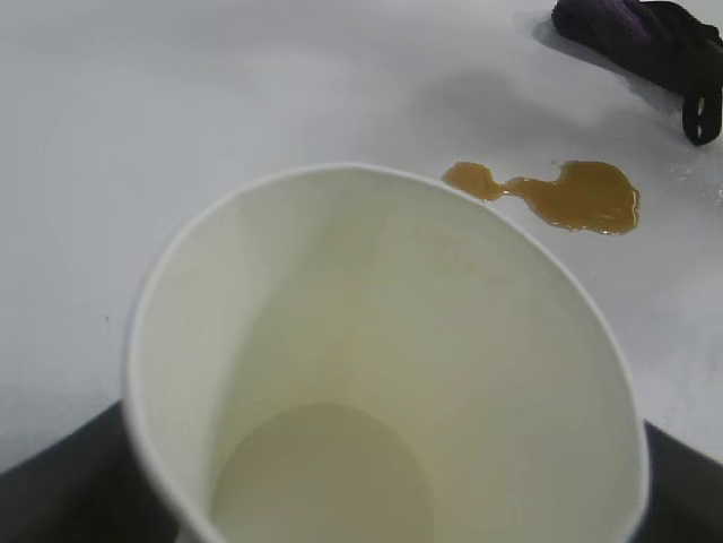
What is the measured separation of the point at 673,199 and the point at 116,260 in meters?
0.238

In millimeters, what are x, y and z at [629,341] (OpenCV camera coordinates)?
(93, 30, 209)

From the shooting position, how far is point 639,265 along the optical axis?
0.777ft

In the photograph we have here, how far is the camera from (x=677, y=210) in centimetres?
26.5

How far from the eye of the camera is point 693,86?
31.6 cm

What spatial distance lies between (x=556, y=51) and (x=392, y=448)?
0.281 metres

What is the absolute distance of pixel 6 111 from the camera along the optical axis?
232 millimetres

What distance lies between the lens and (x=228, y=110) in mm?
257

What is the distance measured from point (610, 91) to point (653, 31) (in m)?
0.044

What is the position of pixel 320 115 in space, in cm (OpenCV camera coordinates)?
(-2.2, -6.3, 26.6)

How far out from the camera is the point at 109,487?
0.256 ft

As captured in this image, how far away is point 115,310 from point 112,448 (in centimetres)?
10.6

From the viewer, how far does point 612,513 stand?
81mm

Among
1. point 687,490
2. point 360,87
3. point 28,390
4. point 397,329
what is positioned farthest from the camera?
point 360,87

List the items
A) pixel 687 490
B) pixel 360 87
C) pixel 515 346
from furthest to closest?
pixel 360 87 → pixel 515 346 → pixel 687 490

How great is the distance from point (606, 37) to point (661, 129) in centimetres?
7.0

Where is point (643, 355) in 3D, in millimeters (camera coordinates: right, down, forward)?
(96, 35, 206)

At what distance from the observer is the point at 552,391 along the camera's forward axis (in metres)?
0.103

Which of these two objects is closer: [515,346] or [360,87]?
[515,346]

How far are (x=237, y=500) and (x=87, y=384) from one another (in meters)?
0.058

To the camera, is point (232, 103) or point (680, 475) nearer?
point (680, 475)

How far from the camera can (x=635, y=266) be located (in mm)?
236

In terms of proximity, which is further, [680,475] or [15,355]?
[15,355]
